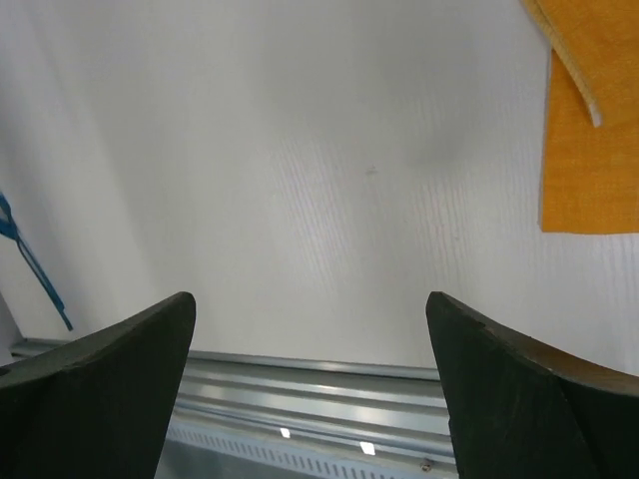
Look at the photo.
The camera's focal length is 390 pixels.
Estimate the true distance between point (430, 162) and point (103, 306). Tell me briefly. About 18.8 inches, straight-line.
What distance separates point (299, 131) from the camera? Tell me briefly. Somewhere near 12.0 inches.
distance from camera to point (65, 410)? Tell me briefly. About 2.8 inches.
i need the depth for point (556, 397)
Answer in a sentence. I'd say 2.7 inches.
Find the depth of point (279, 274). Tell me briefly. 14.4 inches or so.
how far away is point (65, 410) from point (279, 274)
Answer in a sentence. I get 11.6 inches.
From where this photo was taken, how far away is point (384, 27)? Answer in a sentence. That's 9.9 inches.
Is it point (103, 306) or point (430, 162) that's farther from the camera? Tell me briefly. point (103, 306)
